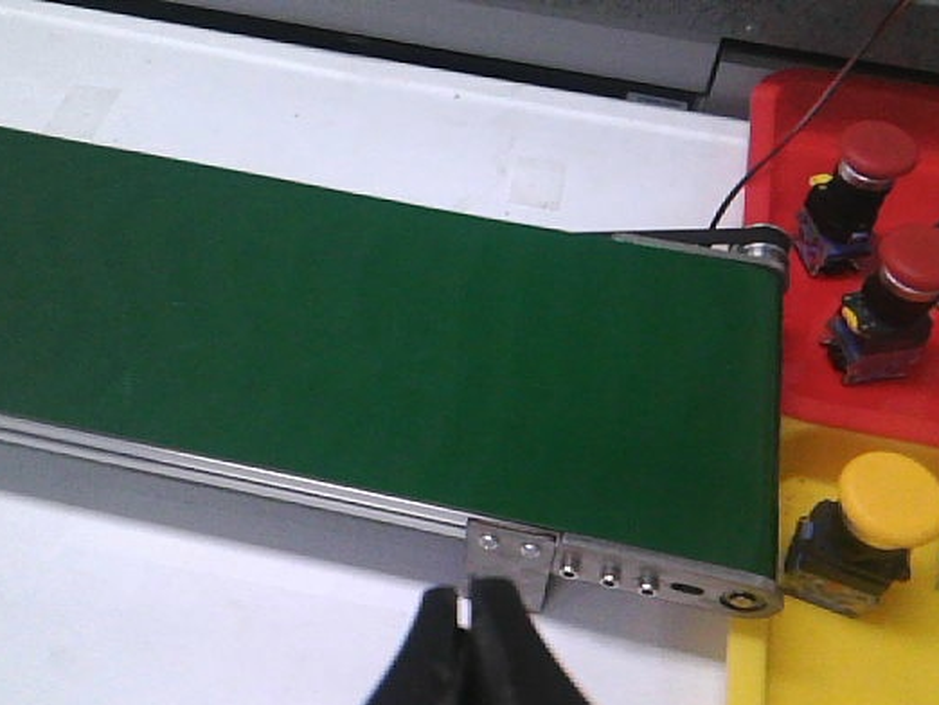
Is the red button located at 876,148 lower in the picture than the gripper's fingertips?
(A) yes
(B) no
B
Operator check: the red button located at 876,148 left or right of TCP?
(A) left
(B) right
B
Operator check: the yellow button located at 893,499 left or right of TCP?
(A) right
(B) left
A
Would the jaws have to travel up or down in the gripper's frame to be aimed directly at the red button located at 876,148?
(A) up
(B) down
A
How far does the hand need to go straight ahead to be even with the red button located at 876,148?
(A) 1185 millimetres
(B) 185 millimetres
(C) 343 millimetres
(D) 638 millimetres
C
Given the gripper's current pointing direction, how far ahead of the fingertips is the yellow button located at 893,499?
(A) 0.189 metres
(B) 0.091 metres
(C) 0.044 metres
A
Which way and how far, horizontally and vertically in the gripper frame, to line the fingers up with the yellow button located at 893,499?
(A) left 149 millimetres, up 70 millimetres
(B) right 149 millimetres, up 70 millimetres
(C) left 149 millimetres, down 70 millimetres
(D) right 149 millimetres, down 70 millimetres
D
